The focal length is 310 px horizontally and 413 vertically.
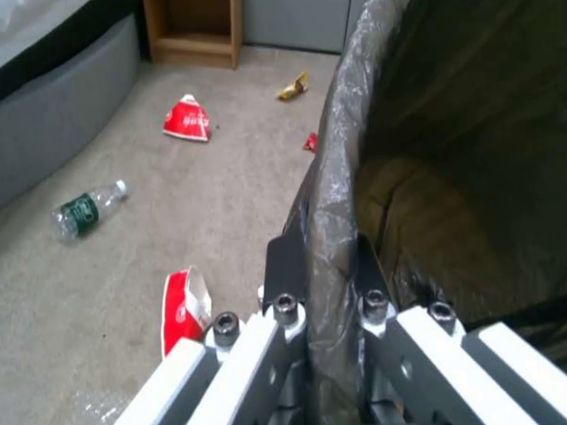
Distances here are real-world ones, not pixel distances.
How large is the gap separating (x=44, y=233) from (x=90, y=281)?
0.613ft

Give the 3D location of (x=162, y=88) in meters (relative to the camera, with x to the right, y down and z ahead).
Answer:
(-0.507, -0.390, 1.286)

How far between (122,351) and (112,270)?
0.162m

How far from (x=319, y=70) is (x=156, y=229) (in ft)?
3.609

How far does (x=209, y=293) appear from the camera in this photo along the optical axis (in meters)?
0.632

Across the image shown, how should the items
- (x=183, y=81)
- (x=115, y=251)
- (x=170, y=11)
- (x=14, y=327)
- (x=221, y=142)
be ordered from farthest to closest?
(x=170, y=11), (x=183, y=81), (x=221, y=142), (x=115, y=251), (x=14, y=327)

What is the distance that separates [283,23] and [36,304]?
1501mm

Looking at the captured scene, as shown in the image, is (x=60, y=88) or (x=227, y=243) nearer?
(x=227, y=243)

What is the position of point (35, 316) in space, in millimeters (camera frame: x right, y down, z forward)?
(-476, 151, 581)

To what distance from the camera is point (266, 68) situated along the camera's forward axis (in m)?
1.511

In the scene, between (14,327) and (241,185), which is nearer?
(14,327)

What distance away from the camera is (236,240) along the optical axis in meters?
0.732

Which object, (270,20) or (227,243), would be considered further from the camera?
(270,20)

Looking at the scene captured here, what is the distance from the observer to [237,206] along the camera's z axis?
2.677 feet

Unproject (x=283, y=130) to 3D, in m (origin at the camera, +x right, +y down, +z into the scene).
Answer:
(-0.002, -0.225, 1.125)

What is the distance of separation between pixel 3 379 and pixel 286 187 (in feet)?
2.189

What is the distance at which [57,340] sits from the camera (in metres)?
0.556

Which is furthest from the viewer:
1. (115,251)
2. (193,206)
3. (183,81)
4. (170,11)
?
(170,11)

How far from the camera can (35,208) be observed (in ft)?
2.513

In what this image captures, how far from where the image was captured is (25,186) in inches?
31.48

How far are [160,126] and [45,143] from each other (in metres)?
0.346

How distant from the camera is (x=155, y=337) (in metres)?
0.585

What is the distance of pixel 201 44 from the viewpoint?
1496 mm
